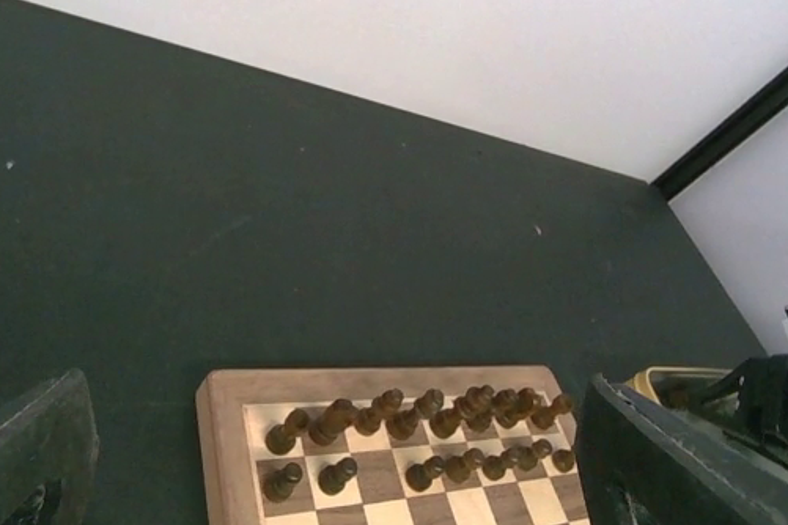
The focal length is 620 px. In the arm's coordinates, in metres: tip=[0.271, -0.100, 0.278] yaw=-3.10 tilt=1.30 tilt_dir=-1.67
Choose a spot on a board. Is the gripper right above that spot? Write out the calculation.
Board: at (522, 524)
Spot straight below the gripper: below the picture
Error right in the picture ~ 0.251 m
Error up in the picture ~ 0.099 m
Picture right, in the arm's axes = (cos(yaw), sin(yaw)) = (cos(-3.10), sin(-3.10)) = (-0.999, -0.042)
Picture up, in the arm's axes = (-sin(yaw), cos(yaw)) = (0.042, -0.999)
Move = error right * picture right + error up * picture up = 0.251 * (-0.999, -0.042) + 0.099 * (0.042, -0.999) = (-0.247, -0.109) m
Goal = tip + move = (0.271, -0.100) + (-0.247, -0.109) = (0.024, -0.209) m
Distance to move = sqrt((-0.247)**2 + (-0.109)**2) = 0.270 m
Lined up (within 0.02 m)? 0.270 >= 0.02, so no
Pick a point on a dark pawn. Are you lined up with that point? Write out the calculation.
Dark pawn: at (334, 477)
Spot straight below the gripper: below the picture
Error right in the picture ~ 0.111 m
Error up in the picture ~ 0.098 m
Picture right, in the arm's axes = (cos(yaw), sin(yaw)) = (cos(-3.10), sin(-3.10)) = (-0.999, -0.042)
Picture up, in the arm's axes = (-sin(yaw), cos(yaw)) = (0.042, -0.999)
Move = error right * picture right + error up * picture up = 0.111 * (-0.999, -0.042) + 0.098 * (0.042, -0.999) = (-0.107, -0.103) m
Goal = tip + move = (0.271, -0.100) + (-0.107, -0.103) = (0.164, -0.203) m
Distance to move = sqrt((-0.107)**2 + (-0.103)**2) = 0.149 m
Lined up (within 0.02 m)? 0.149 >= 0.02, so no
